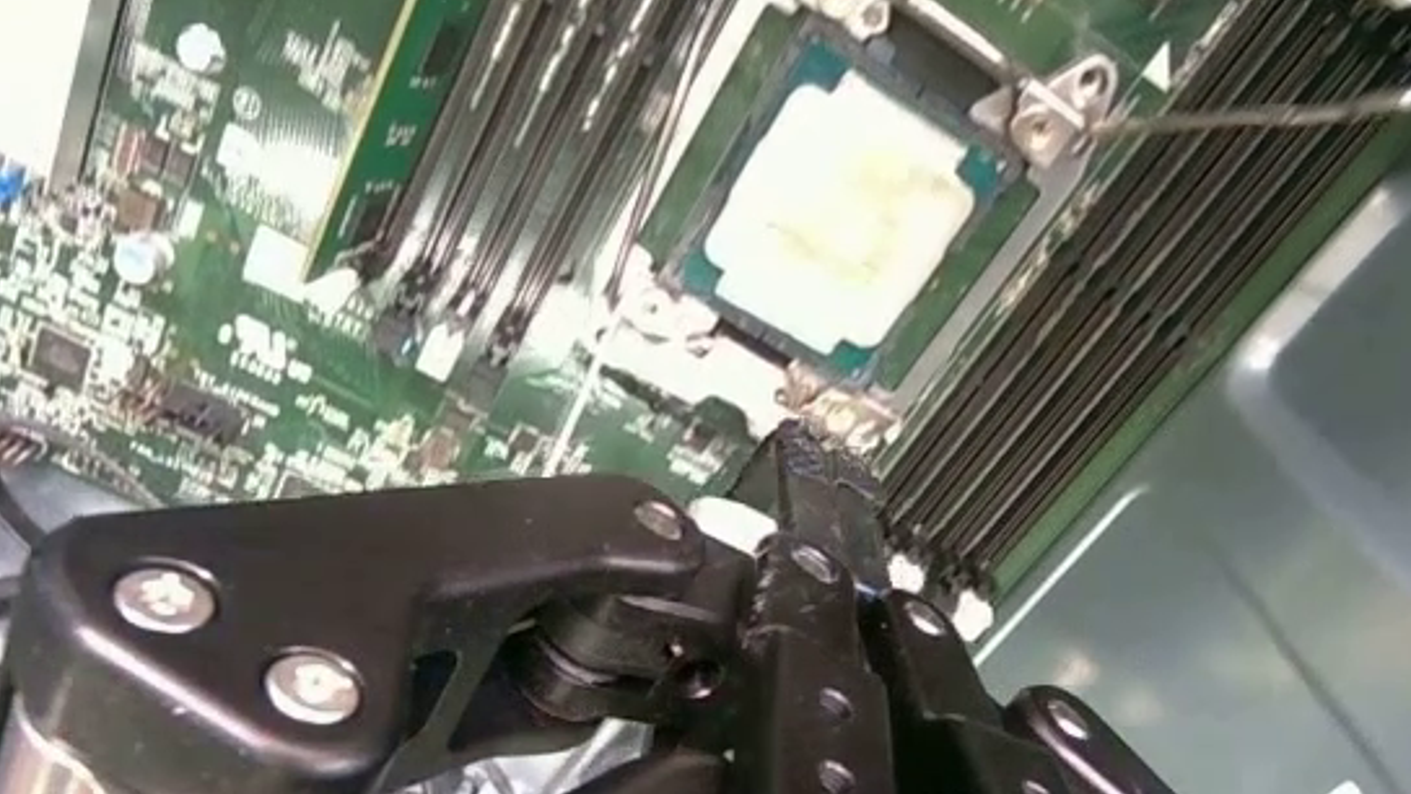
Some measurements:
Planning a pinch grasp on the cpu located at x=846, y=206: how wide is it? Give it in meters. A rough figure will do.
Around 0.04 m.
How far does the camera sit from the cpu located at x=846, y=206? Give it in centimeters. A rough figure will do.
Around 20 cm.
